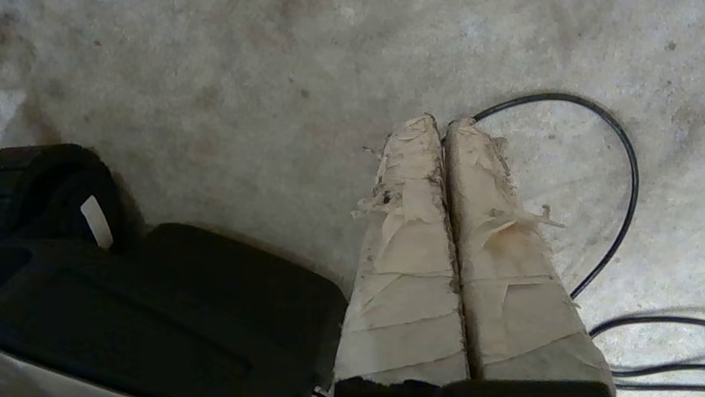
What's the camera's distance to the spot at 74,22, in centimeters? 42.4 centimeters
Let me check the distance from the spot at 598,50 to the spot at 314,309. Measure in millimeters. 318 millimeters
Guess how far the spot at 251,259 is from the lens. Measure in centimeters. 47.9 centimeters
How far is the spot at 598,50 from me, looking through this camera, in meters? 0.383 meters
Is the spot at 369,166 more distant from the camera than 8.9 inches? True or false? true
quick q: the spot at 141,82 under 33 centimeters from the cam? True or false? false
